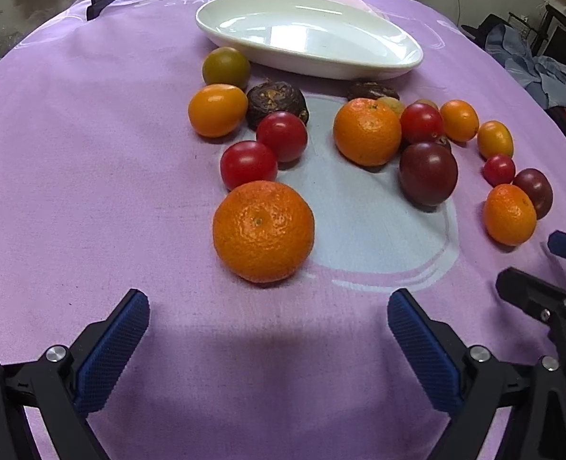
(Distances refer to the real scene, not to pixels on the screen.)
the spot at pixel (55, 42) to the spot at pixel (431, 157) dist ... 48 centimetres
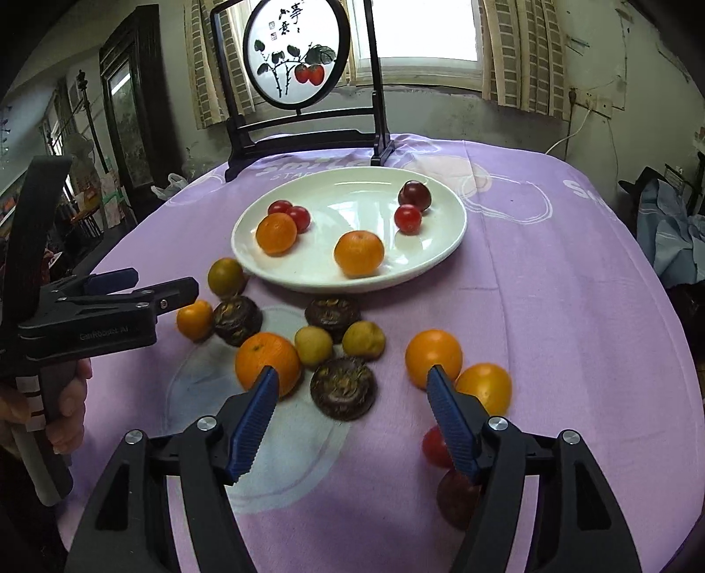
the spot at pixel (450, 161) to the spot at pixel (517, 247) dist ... 25 centimetres
